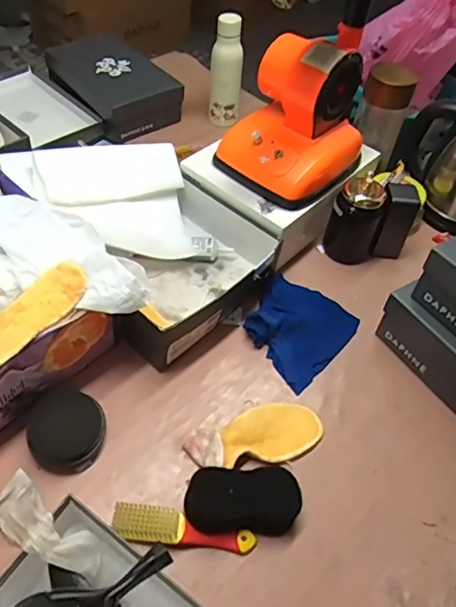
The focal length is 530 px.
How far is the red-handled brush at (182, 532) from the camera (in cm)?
59.3
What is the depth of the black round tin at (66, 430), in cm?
65.7
